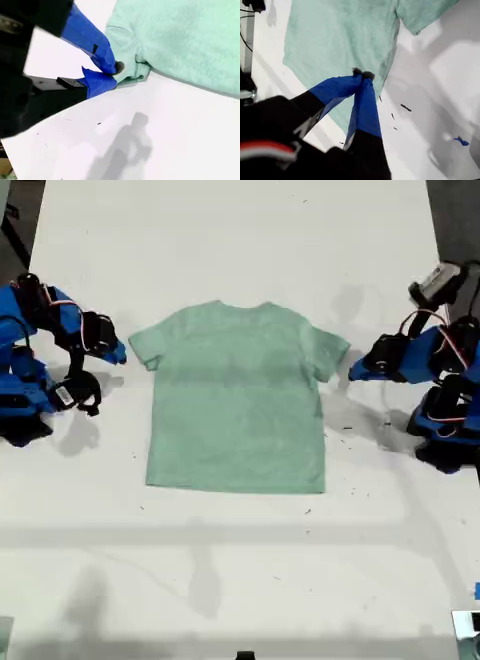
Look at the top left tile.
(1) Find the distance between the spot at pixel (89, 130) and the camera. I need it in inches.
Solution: 7.5 inches.
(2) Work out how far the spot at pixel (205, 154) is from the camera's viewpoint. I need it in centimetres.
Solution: 13.5 centimetres.
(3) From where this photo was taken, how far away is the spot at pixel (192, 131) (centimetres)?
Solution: 14.4 centimetres.
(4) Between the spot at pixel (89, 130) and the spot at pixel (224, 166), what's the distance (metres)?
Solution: 0.145 metres.
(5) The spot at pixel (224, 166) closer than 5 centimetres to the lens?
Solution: No.
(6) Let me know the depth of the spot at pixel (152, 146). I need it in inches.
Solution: 6.1 inches.
